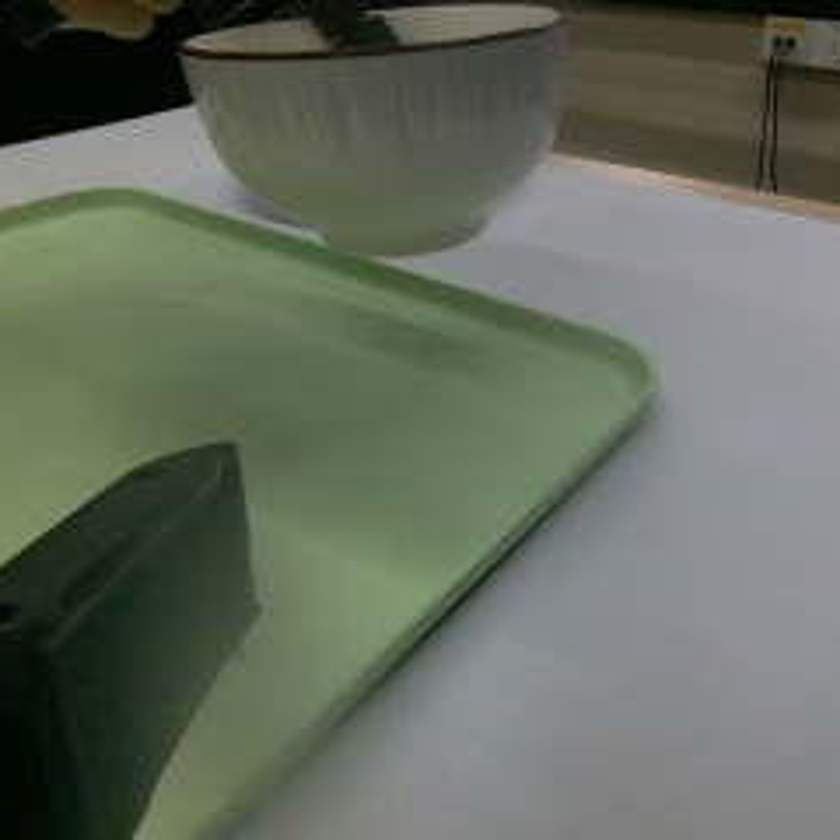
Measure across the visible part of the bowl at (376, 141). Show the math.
True size ≈ 9.8 cm
Edge pixels: (218, 151), (559, 113)
Size in the image = sqrt((559 - 218)^2 + (151 - 113)^2) = 343 px
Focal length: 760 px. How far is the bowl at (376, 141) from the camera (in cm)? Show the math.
Distance from the camera = focal length * true size / size in the image = 760 * 9.8 / 343 = 21.7 cm
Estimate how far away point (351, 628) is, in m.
0.191
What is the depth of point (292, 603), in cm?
19.7
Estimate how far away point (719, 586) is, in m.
0.207
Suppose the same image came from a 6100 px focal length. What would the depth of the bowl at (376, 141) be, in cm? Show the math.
Distance from the camera = focal length * true size / size in the image = 6100 * 9.8 / 343 = 174.3 cm
